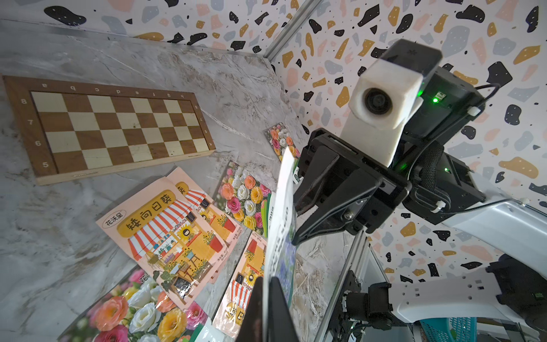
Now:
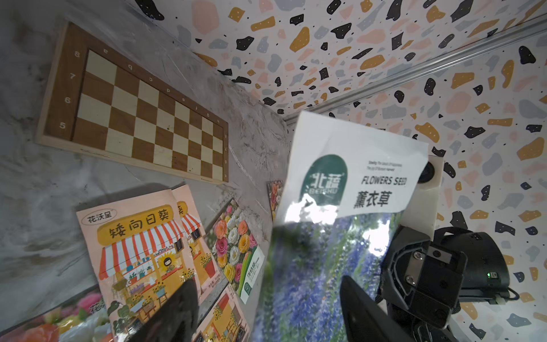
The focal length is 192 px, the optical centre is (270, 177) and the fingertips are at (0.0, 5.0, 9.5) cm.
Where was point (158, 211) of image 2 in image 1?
[160, 198]
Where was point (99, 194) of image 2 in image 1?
[108, 203]
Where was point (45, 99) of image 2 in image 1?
[22, 150]
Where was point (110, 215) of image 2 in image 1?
[121, 215]
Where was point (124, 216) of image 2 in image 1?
[133, 212]
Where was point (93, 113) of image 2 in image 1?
[63, 144]
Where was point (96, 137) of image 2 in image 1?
[75, 161]
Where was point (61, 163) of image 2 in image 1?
[67, 191]
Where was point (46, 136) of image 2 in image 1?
[39, 178]
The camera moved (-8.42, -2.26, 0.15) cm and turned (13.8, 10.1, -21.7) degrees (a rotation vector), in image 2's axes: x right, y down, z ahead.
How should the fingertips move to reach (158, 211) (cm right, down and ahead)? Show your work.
Same point in image 1: (160, 198)
Lens distortion: small
Without the rotation = (160, 198) rotated by (-13.8, -10.1, 21.7) degrees = (96, 194)
Disparity in x = 96 - 158 = -62 px
Pixels from centre = 96 - 270 = -174 px
Depth = (focal length · move right - pixels from centre · move ahead) / disparity = (192 · (-8.42) - (-174) · 0.15) / (-62) = (-1616.64 - (-26.1)) / (-62) = -1590.54 / (-62) = 25.7 cm
Right of the camera ≈ -15.0 cm
Down from the camera ≈ 4.2 cm
Offset = (right, down, depth) - fingertips = (-15.0, 4.2, 25.7) - (0.0, 5.0, 9.5) = (-15.0, -0.8, 16.2) cm
Would closing now pinch that exact spot? no
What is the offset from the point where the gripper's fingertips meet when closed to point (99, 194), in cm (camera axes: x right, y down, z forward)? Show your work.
Same point in image 1: (108, 203)
Lens distortion: small
Without the rotation = (108, 203) rotated by (-13.8, -10.1, 21.7) degrees = (27, 176)
Disparity in x = 27 - 99 = -72 px
Pixels from centre = 27 - 270 = -243 px
Depth = (focal length · move right - pixels from centre · move ahead) / disparity = (192 · (-8.42) - (-243) · 0.15) / (-72) = (-1616.64 - (-36.45)) / (-72) = -1580.19 / (-72) = 21.9 cm
Right of the camera = (x - centre x) · depth / focal length = (99 - 270) · 21.9 / 192 = -19.5 cm
Down from the camera = (y - centre y) · depth / focal length = (194 - 177) · 21.9 / 192 = 1.9 cm
Offset = (right, down, depth) - fingertips = (-19.5, 1.9, 21.9) - (0.0, 5.0, 9.5) = (-19.5, -3.1, 12.4) cm
Would closing now pinch that exact spot? no
